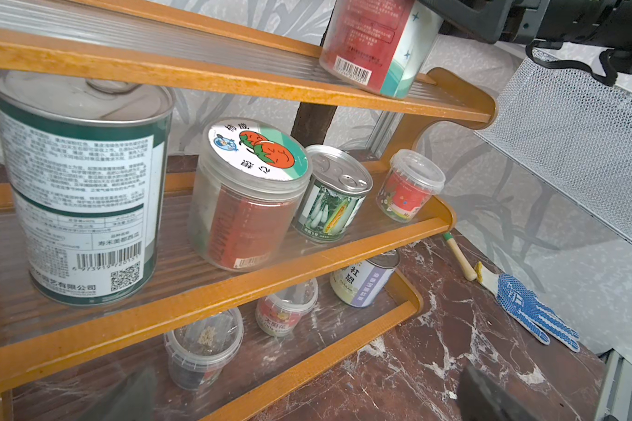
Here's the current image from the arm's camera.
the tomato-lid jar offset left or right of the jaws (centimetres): right 5.5
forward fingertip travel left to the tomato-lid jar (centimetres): 19.3
